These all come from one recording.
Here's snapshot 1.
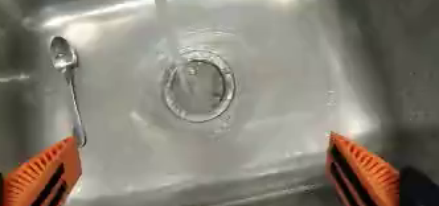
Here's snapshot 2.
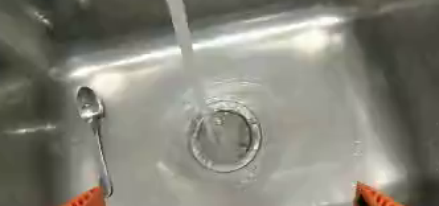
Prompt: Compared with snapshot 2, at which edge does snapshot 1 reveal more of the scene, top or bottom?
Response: bottom

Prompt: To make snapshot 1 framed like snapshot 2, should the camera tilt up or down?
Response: up

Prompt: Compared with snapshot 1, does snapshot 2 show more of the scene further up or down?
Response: up

